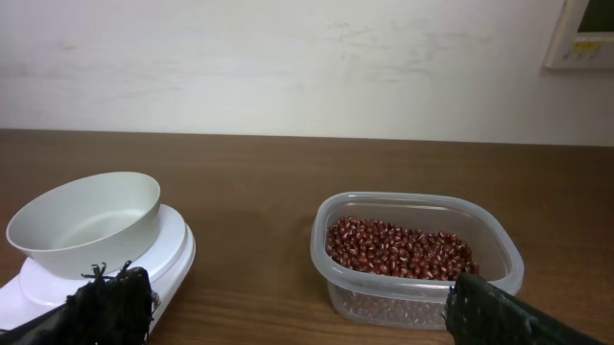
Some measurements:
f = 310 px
Would the part of the scale seen at (35, 292) be in the half of this photo touching the neighbouring image if the neighbour went on the left? -> yes
Facing the same way as the lens, would the bowl seen at (86, 225) be off to your left or right? -> left
Would you be wrong to say the bowl seen at (86, 225) is in neither the centre nor the right of the picture? -> no
